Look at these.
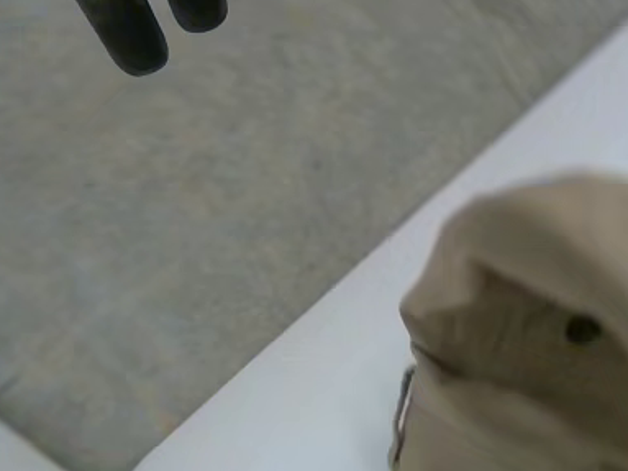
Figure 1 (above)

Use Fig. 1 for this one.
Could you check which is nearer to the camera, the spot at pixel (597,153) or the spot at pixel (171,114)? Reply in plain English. Of the two, the spot at pixel (597,153) and the spot at pixel (171,114), the one nearest the camera is the spot at pixel (597,153).
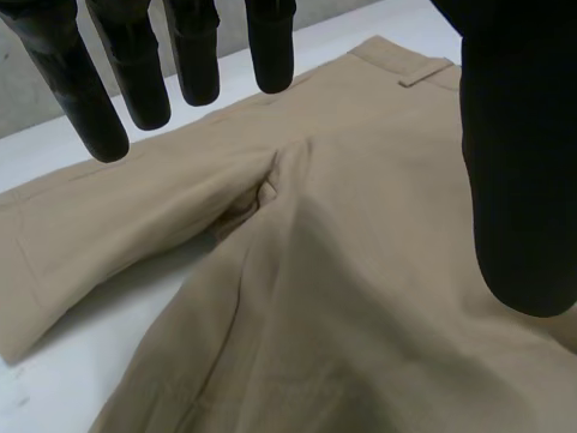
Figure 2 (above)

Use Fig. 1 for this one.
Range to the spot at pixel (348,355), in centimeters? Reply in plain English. The spot at pixel (348,355) has a depth from the camera of 51.8 centimetres.
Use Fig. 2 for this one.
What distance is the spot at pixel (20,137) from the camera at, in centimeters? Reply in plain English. The camera depth at the spot at pixel (20,137) is 67.9 centimetres.
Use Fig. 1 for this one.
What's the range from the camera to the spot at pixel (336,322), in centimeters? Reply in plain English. From where the picture was taken, the spot at pixel (336,322) is about 57.5 centimetres away.
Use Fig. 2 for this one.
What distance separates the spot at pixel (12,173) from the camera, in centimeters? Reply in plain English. The distance from the camera to the spot at pixel (12,173) is 56.9 centimetres.
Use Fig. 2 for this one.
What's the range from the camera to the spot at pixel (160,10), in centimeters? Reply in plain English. In camera coordinates, the spot at pixel (160,10) has a depth of 73.6 centimetres.
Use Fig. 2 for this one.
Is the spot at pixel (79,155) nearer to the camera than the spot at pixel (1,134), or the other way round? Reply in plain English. Of the two, the spot at pixel (1,134) and the spot at pixel (79,155), the one nearest the camera is the spot at pixel (79,155).
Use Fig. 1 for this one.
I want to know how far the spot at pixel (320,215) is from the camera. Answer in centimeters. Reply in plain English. The range from the camera to the spot at pixel (320,215) is 62.2 centimetres.
